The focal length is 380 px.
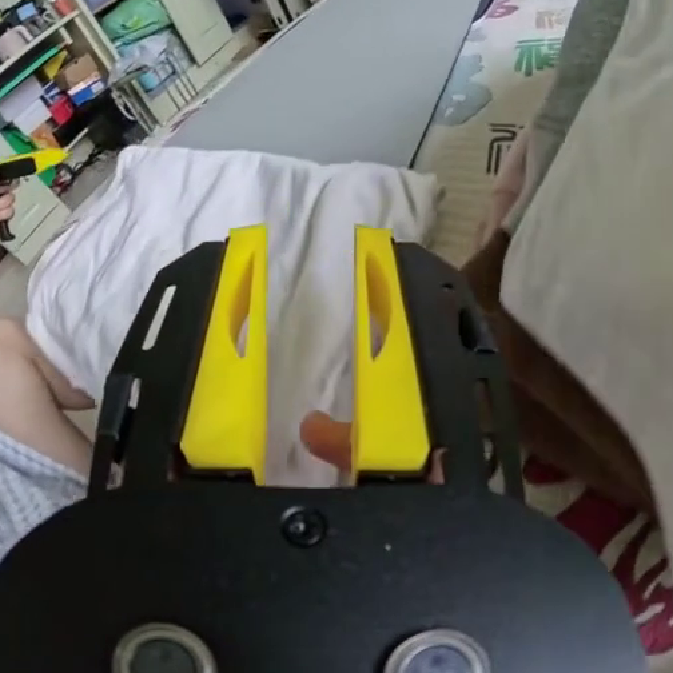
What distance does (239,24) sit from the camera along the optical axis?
2.161 metres

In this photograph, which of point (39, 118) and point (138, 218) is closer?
point (138, 218)

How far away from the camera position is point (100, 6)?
1.347 m

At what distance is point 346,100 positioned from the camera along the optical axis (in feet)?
1.429

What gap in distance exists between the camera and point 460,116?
36.0cm

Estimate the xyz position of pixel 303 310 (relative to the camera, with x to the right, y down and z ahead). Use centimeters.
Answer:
(-2.5, -1.9, 29.2)

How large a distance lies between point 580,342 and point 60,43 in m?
2.677

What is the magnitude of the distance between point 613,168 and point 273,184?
1.046 ft

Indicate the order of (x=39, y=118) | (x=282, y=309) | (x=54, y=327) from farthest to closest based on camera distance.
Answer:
(x=39, y=118) → (x=54, y=327) → (x=282, y=309)

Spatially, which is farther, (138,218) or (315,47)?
(315,47)

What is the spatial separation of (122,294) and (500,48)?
23.62 inches

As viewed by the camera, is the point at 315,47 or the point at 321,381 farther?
the point at 315,47

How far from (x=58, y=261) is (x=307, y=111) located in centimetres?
42.5

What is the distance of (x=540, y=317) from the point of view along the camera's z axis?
0.161 m

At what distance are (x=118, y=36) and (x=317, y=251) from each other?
2.496 metres

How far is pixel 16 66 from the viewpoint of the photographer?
4.095 feet

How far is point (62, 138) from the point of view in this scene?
1806mm

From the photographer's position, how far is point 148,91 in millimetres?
1919

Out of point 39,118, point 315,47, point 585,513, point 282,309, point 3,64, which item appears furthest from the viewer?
point 39,118

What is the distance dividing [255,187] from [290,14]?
2196 mm

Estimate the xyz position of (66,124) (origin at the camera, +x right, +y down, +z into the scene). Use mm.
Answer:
(-1784, -1273, 1778)

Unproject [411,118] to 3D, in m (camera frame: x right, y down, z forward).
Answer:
(0.092, -0.242, 0.376)

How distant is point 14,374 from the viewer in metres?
0.461
